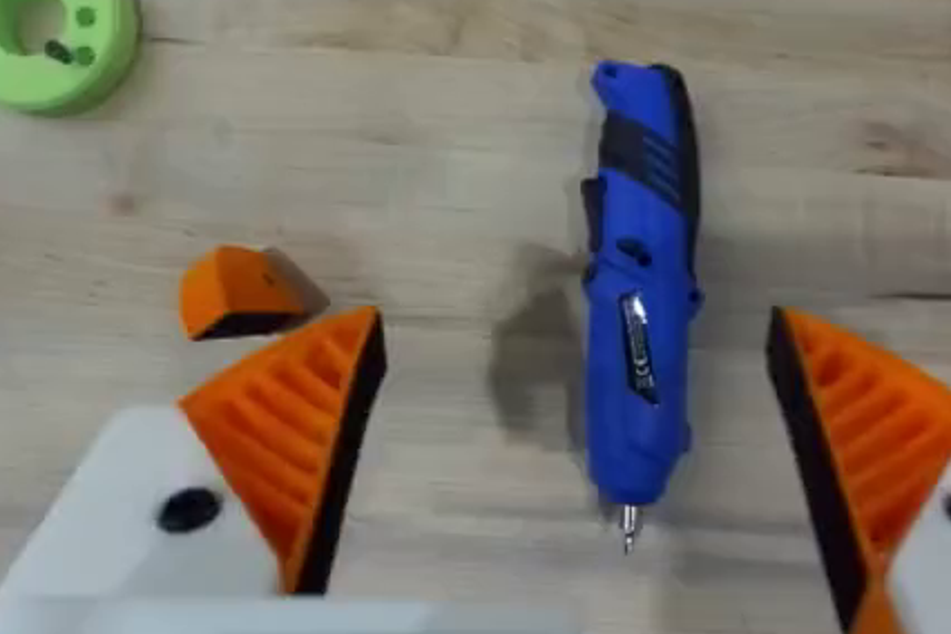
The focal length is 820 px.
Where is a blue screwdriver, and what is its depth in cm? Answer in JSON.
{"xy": [644, 188], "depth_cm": 37.2}
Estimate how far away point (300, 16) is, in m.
0.413
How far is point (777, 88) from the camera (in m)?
0.410
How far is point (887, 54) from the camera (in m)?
0.409
